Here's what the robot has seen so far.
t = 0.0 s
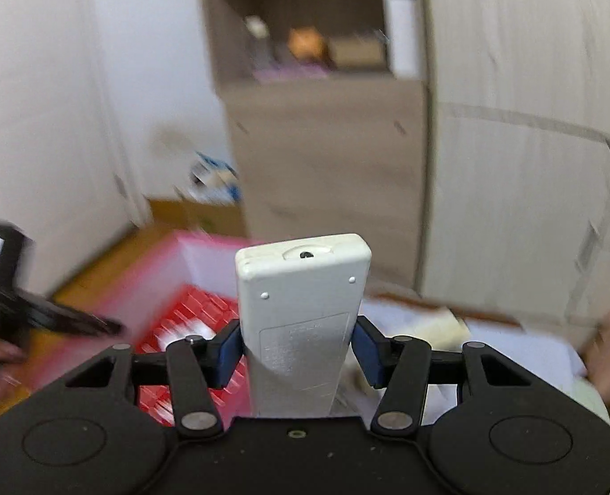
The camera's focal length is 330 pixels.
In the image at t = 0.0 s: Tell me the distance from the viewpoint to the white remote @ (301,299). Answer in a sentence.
The depth of the white remote @ (301,299) is 10.8 centimetres.
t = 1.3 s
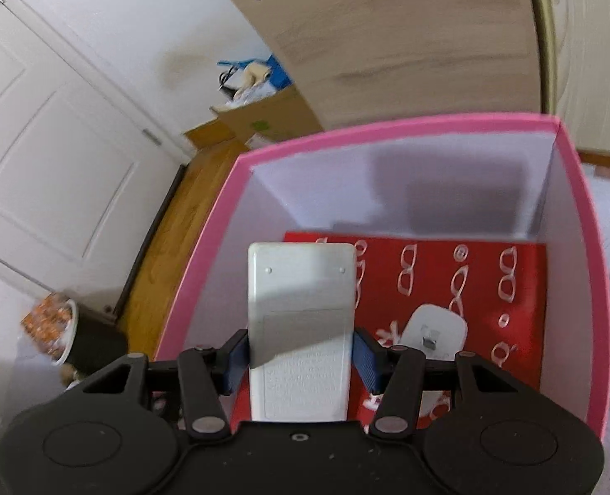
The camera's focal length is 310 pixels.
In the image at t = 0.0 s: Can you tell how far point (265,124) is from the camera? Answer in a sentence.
The distance between the camera and point (265,124) comes out to 69.7 centimetres.
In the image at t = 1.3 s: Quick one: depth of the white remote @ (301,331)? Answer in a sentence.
Along the camera's viewing axis, the white remote @ (301,331) is 12.3 centimetres out.
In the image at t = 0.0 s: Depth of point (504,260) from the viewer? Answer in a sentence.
Point (504,260) is at a depth of 60.2 centimetres.
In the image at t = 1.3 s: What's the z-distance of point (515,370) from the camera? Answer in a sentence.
As far as I can tell, point (515,370) is 14.4 centimetres from the camera.
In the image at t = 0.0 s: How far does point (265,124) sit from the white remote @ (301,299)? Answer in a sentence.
The straight-line distance between the white remote @ (301,299) and point (265,124) is 66.3 centimetres.
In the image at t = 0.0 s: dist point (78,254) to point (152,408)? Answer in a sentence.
The distance separating point (78,254) and point (152,408) is roughly 128.9 centimetres.
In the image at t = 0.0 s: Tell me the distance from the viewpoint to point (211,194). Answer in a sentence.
The camera is separated from point (211,194) by 109.6 centimetres.
